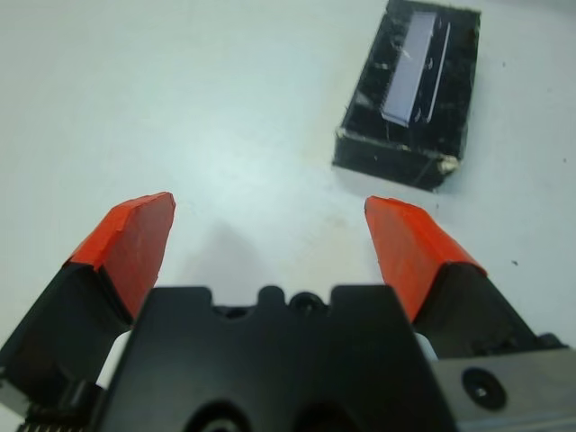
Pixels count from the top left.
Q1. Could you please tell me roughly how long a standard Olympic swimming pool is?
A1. About 50 metres.

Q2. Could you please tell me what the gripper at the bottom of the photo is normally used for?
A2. It is normally used for grasping and holding objects.

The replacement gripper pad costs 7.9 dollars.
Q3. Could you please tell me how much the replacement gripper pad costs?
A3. The replacement gripper pad costs 7.9 dollars.

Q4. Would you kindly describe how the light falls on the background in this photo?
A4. The light is bright, with a soft glare showing on the background.

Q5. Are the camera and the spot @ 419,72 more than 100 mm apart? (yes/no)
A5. yes

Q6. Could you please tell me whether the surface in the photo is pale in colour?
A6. Yes, the surface is pale, close to white.

